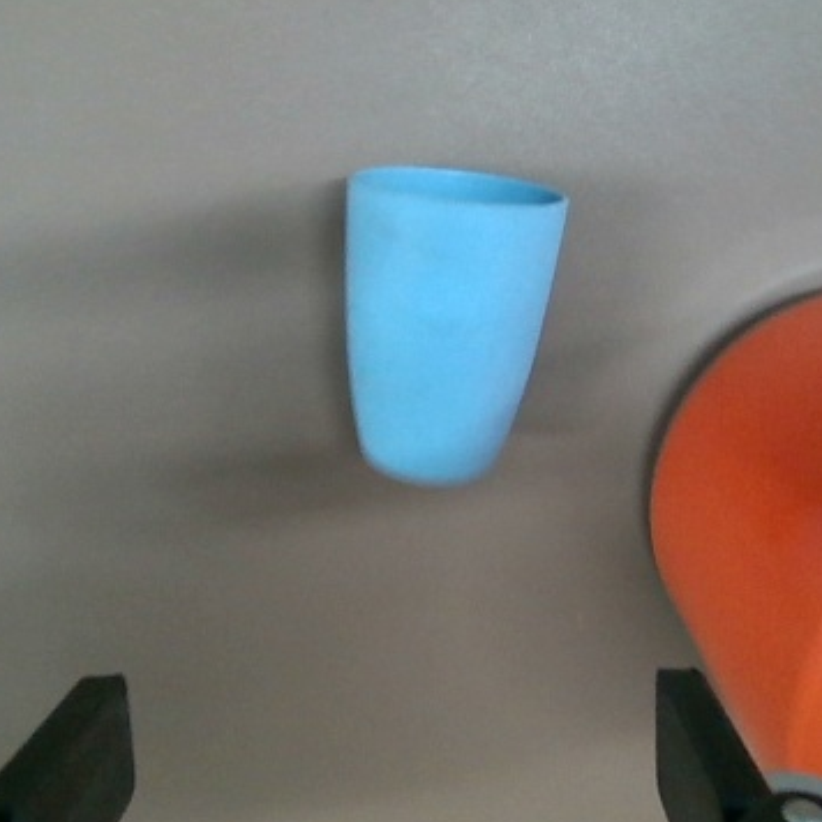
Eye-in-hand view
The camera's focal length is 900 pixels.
the light-blue cup span across: 3 inches
the light-blue cup depth: 12 inches
the light-blue cup major axis length: 5 inches
